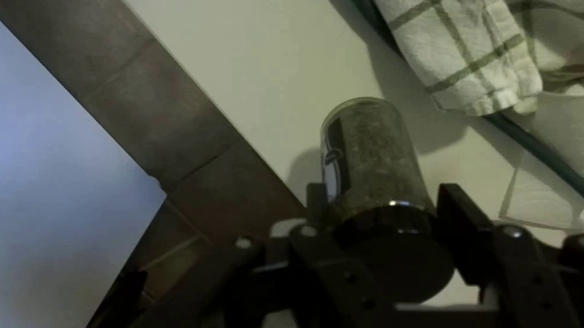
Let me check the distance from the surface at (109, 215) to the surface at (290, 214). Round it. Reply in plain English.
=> The vector from the surface at (109, 215) to the surface at (290, 214) has a length of 48 centimeters.
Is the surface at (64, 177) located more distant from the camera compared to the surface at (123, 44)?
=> nope
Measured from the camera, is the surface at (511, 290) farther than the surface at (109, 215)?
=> nope
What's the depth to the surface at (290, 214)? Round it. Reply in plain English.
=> Along the camera's viewing axis, the surface at (290, 214) is 121 centimeters out.
